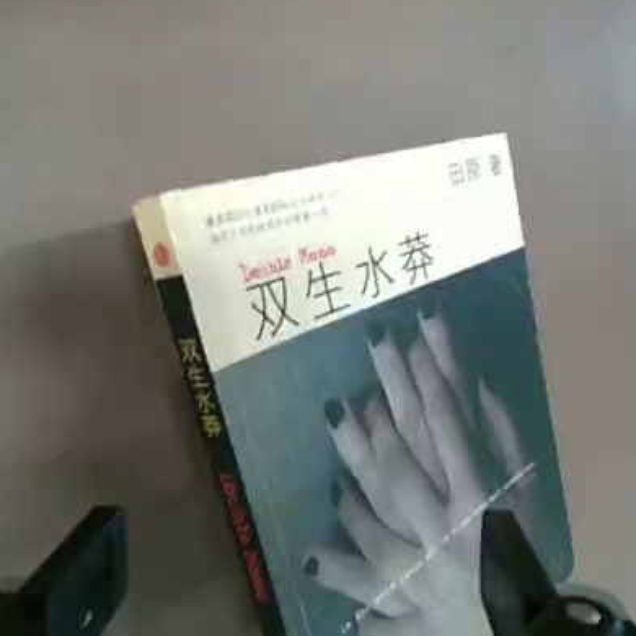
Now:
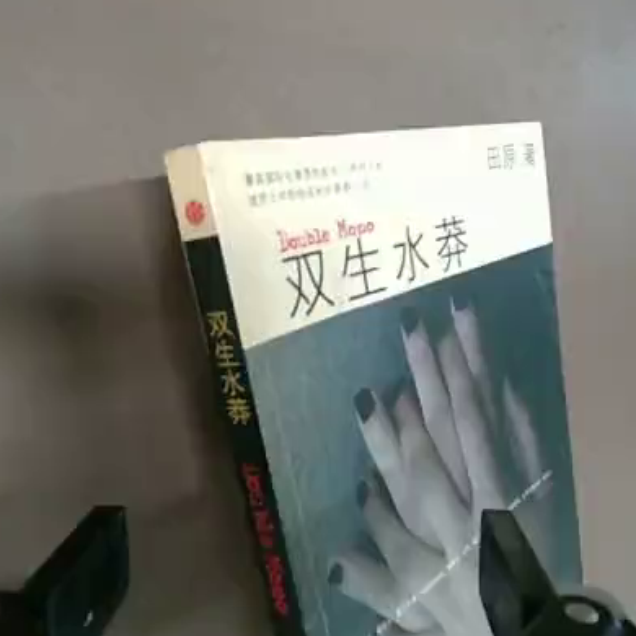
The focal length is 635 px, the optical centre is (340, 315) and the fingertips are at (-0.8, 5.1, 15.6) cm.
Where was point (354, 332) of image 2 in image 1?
[321, 347]
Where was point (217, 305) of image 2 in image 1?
[186, 334]
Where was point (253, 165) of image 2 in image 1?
[213, 207]
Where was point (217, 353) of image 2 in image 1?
[190, 375]
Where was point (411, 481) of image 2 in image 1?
[385, 480]
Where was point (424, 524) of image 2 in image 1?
[400, 518]
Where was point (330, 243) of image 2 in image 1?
[292, 270]
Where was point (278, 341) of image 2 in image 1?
[245, 362]
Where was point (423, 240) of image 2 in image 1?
[386, 257]
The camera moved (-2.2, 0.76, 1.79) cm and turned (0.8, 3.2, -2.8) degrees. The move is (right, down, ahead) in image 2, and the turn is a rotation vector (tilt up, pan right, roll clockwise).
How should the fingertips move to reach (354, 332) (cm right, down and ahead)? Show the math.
Match in image 1: (321, 347)
Lens distortion: small
Corrected for the turn = (321, 347) rotated by (-0.8, -3.2, 2.8) degrees = (284, 354)
Parallax in x = 284 − 354 = -70 px
Pixels from centre = 284 − 340 = -56 px
Depth = (focal length × move right − pixels from centre × move ahead) ÷ parallax = (635 × (-2.2) − (-56) × 1.79) ÷ (-70) = (-1397 − (-100.24)) ÷ (-70) = -1296.76 ÷ (-70) = 18.5 cm
Right of the camera = (x − centre x) × depth ÷ focal length = (354 − 340) × 18.5 ÷ 635 = 0.4 cm
Down from the camera = (y − centre y) × depth ÷ focal length = (332 − 315) × 18.5 ÷ 635 = 0.5 cm
Offset = (right, down, depth) − fingertips = (0.4, 0.5, 18.5) − (-0.8, 5.1, 15.6) = (1.2, -4.6, 2.9) cm
If I closed now, would that point be between the fingertips? no
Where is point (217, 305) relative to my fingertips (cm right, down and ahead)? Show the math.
Match in image 1: (186, 334)
Lens distortion: small
Corrected for the turn = (186, 334) rotated by (-0.8, -3.2, 2.8) degrees = (147, 335)
Parallax in x = 147 − 217 = -70 px
Pixels from centre = 147 − 340 = -193 px
Depth = (focal length × move right − pixels from centre × move ahead) ÷ parallax = (635 × (-2.2) − (-193) × 1.79) ÷ (-70) = (-1397 − (-345.47)) ÷ (-70) = -1051.53 ÷ (-70) = 15.0 cm
Right of the camera = (x − centre x) × depth ÷ focal length = (217 − 340) × 15.0 ÷ 635 = -2.9 cm
Down from the camera = (y − centre y) × depth ÷ focal length = (305 − 315) × 15.0 ÷ 635 = -0.2 cm
Offset = (right, down, depth) − fingertips = (-2.9, -0.2, 15.0) − (-0.8, 5.1, 15.6) = (-2.1, -5.3, -0.6) cm
If I closed now, would that point be between the fingertips? no
